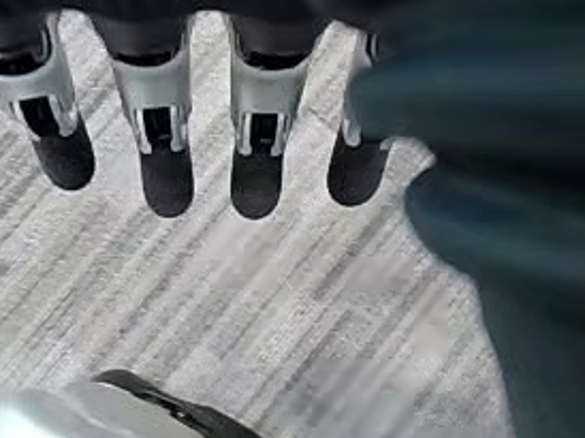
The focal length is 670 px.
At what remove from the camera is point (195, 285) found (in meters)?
0.533

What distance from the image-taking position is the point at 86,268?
20.49 inches

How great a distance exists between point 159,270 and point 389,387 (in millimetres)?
213

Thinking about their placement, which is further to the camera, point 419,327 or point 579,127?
point 419,327

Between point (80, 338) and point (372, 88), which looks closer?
point (372, 88)

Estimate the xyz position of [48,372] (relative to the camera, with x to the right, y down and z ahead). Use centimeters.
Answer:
(-19.3, 12.1, 50.2)

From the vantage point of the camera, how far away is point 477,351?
0.569 metres

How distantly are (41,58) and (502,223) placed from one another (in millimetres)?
101

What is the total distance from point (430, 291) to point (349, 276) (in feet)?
0.229

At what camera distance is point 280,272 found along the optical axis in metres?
0.548

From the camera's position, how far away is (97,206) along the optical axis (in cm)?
53.1

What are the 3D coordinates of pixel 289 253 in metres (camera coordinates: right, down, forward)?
(-0.004, 0.029, 0.552)

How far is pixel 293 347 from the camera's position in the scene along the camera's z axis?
53.9 centimetres

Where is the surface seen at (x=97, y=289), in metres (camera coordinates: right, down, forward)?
(-0.157, 0.056, 0.519)

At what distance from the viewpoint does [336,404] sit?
1.765 ft

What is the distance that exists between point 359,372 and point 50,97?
0.442 meters

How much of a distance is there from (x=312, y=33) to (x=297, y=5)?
31mm

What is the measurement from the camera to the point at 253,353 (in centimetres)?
53.2

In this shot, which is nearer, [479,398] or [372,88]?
[372,88]

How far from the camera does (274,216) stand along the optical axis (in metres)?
0.555

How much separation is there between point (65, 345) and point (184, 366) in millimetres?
97
